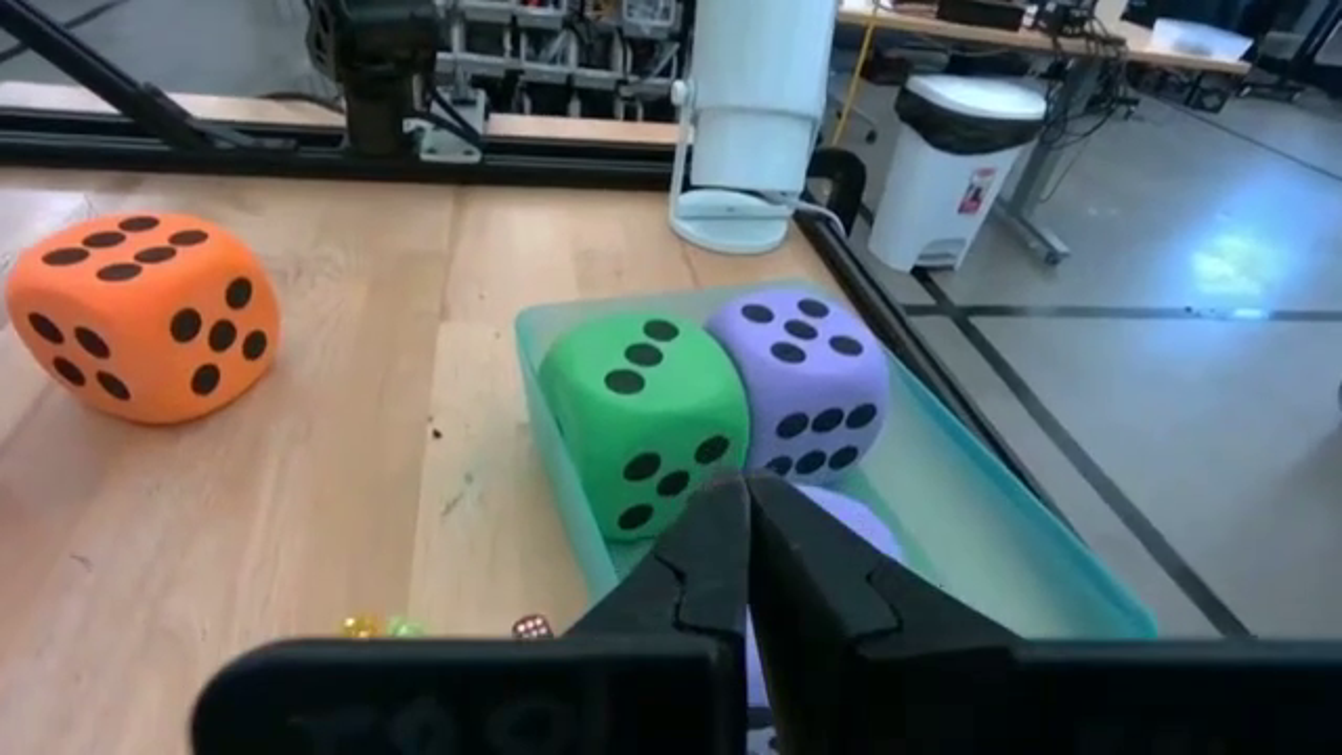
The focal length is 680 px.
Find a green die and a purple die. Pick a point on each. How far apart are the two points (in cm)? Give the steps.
Green die: pixel (638, 428), depth ≈ 28.0 cm
Purple die: pixel (808, 378), depth ≈ 31.2 cm
Offset across the image ≈ 7.9 cm
Depth offset = 31.2 − 28.0 = 3.2 cm
Total distance = √(offset across the image² + depth offset²) = √(7.9² + 3.2²) = 8.5 cm
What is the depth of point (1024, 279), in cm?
243.7
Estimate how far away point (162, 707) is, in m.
0.242
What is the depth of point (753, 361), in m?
0.315
